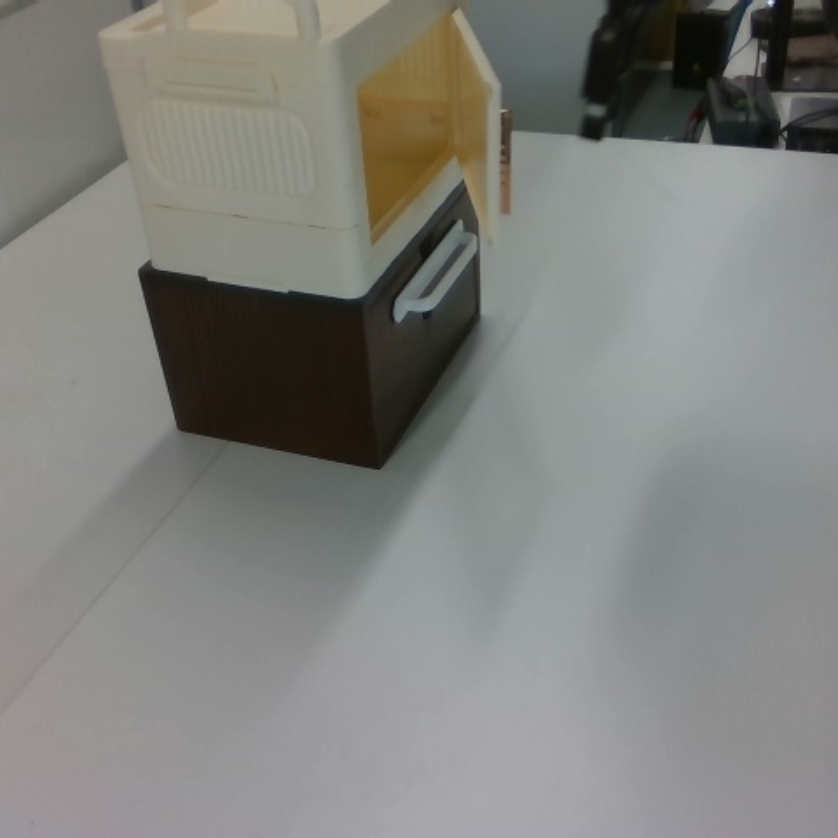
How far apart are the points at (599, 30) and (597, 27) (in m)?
0.003
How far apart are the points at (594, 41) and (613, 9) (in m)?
0.04
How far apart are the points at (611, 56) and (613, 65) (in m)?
0.008
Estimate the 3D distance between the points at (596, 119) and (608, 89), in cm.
4.2
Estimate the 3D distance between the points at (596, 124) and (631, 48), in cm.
7.2
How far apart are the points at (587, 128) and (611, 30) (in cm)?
9.2
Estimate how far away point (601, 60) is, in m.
0.92
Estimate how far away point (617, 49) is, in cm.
90.2
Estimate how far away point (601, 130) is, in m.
0.98
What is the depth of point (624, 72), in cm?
94.6
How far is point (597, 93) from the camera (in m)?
0.94
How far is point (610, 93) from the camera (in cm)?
93.3
